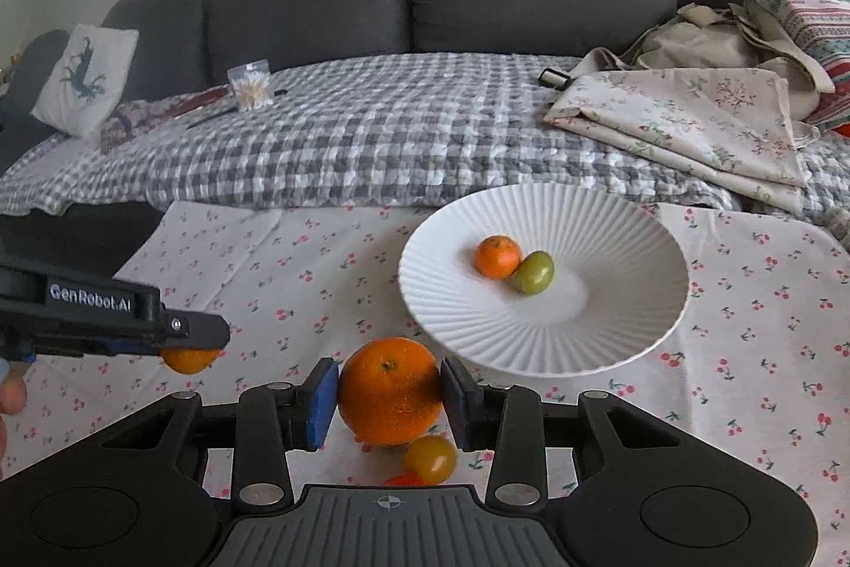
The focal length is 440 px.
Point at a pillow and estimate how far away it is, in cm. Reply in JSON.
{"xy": [85, 79], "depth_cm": 102.5}
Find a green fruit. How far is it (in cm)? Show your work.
Location: (535, 271)
Edge pixels: (522, 294), (547, 254)
Span in pixels = sqrt((547 - 522)^2 + (294 - 254)^2) = 47 px
Real span ≈ 3.6 cm
Depth = focal length * real span / span in pixels = 440 * 3.6 / 47 = 33.7 cm
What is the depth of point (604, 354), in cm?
22.9
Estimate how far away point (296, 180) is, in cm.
49.3
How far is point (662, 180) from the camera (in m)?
0.364
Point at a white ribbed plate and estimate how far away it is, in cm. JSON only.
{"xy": [623, 325], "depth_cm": 25.4}
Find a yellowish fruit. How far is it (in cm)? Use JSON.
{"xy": [429, 458], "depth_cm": 21.7}
